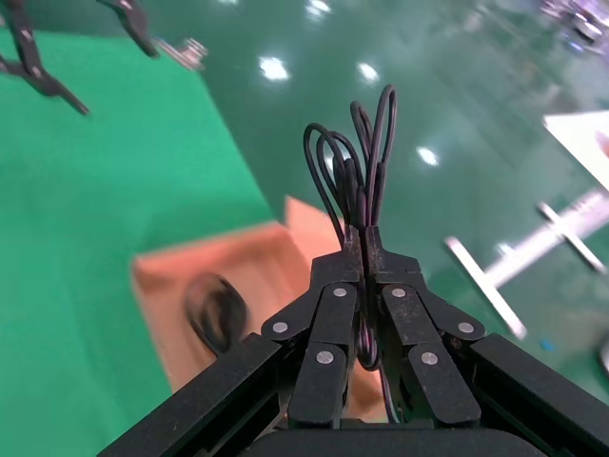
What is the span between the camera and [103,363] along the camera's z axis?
38.7 centimetres

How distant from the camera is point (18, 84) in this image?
1.782ft

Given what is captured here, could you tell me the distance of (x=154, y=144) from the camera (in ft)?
1.879

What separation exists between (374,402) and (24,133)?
49.9cm

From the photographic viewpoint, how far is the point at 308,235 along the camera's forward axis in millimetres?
514

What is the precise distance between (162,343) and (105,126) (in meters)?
0.307

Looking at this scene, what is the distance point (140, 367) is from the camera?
0.397 metres

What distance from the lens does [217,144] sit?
618 millimetres

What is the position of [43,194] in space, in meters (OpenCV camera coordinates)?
(-0.279, -0.036, 0.464)

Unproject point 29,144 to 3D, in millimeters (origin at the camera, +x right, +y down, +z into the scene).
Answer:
(-314, -96, 496)

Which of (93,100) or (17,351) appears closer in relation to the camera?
(17,351)

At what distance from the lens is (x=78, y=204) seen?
1.554 ft

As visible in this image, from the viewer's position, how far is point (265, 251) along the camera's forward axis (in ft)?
1.679

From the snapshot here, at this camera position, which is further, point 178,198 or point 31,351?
point 178,198

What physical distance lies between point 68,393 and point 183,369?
94 mm

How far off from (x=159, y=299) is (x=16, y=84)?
344mm

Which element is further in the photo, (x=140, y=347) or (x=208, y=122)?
(x=208, y=122)

